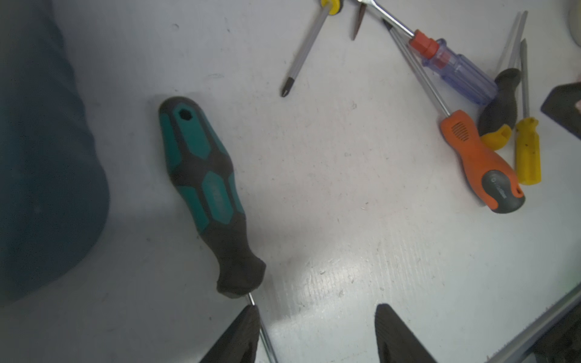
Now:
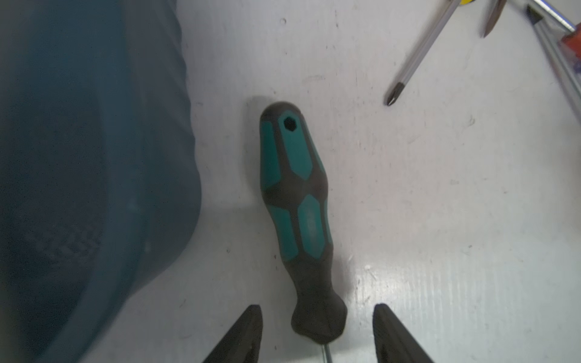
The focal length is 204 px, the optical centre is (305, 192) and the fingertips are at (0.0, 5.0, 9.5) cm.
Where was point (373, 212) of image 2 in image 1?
[283, 186]
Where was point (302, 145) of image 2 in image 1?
[199, 131]
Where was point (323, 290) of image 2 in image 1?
[238, 251]
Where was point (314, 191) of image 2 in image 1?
[216, 168]
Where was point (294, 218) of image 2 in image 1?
[200, 192]
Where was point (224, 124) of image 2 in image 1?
[127, 122]
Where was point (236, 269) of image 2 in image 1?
[161, 258]
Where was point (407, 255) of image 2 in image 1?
[318, 218]
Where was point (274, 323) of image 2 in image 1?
[205, 297]
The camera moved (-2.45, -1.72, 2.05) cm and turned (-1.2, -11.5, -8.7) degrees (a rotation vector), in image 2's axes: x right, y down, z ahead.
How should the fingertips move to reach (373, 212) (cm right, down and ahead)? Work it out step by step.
In image 1: (283, 186)
Lens distortion: small
Without the rotation = (283, 186) rotated by (1.2, 11.5, 8.7) degrees = (325, 182)
Parallax in x = 325 - 373 = -48 px
Pixels from centre = 325 - 305 = 20 px
Depth = (focal length × move right - pixels from centre × move ahead) / parallax = (204 × (-2.45) - 20 × 2.05) / (-48) = (-499.8 - 41) / (-48) = -540.8 / (-48) = 11.3 cm
Right of the camera = (x - centre x) × depth / focal length = (373 - 305) × 11.3 / 204 = 3.8 cm
Down from the camera = (y - centre y) × depth / focal length = (212 - 192) × 11.3 / 204 = 1.1 cm
Offset = (right, down, depth) - fingertips = (3.8, 1.1, 11.3) - (0.0, 5.0, 9.5) = (3.8, -3.9, 1.8) cm
Between the fingers? no
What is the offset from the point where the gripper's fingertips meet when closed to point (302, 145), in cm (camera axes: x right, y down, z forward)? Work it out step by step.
In image 1: (199, 131)
Lens distortion: small
Without the rotation = (199, 131) rotated by (1.2, 11.5, 8.7) degrees = (256, 120)
Parallax in x = 256 - 302 = -46 px
Pixels from centre = 256 - 305 = -49 px
Depth = (focal length × move right - pixels from centre × move ahead) / parallax = (204 × (-2.45) - (-49) × 2.05) / (-46) = (-499.8 - (-100.45)) / (-46) = -399.35 / (-46) = 8.7 cm
Right of the camera = (x - centre x) × depth / focal length = (302 - 305) × 8.7 / 204 = -0.1 cm
Down from the camera = (y - centre y) × depth / focal length = (145 - 192) × 8.7 / 204 = -2.0 cm
Offset = (right, down, depth) - fingertips = (-0.1, -2.0, 8.7) - (0.0, 5.0, 9.5) = (-0.1, -7.0, -0.8) cm
Between the fingers? no
